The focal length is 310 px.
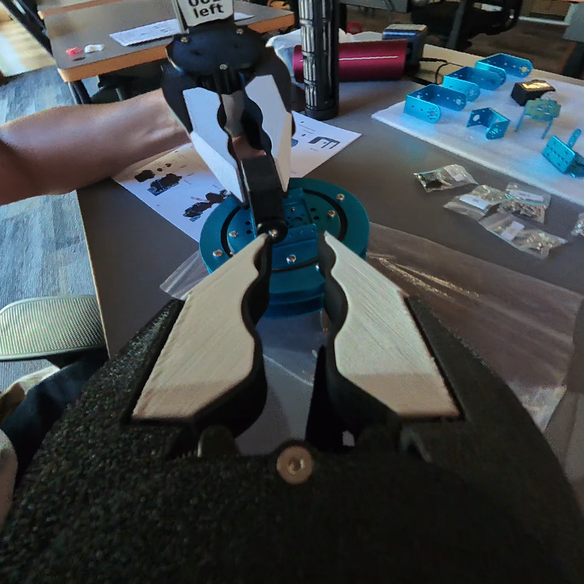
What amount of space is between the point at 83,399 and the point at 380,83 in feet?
2.151

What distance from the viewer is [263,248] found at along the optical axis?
4.69 inches

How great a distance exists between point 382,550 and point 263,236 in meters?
0.103

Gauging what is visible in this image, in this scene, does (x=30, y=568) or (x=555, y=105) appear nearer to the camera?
(x=30, y=568)

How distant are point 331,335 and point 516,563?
7.74 inches

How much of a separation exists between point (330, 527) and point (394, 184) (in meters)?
0.366

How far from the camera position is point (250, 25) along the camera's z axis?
93.8 centimetres

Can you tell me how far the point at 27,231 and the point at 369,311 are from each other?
216.6 centimetres

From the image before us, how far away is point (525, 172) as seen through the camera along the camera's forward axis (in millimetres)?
332

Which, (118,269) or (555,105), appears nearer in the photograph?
(118,269)

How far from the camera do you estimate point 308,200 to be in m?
0.230

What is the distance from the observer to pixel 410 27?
527 millimetres

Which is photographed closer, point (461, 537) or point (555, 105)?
point (461, 537)

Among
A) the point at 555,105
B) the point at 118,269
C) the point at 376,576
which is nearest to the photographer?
the point at 376,576

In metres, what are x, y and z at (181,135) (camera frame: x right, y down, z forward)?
(-0.148, -0.213, 0.401)

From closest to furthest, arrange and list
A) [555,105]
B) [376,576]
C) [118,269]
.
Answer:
[376,576]
[118,269]
[555,105]

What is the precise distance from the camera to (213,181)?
399 millimetres

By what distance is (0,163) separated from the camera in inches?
14.06

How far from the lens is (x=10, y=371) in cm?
115.7

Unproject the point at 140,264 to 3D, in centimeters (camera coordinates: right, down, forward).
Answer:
(-15.6, -3.1, 32.1)

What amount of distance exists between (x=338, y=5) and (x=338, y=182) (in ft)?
0.775

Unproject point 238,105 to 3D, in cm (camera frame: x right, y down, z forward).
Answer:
(-4.4, -15.5, 24.3)

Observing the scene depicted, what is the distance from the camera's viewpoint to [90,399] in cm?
6.9
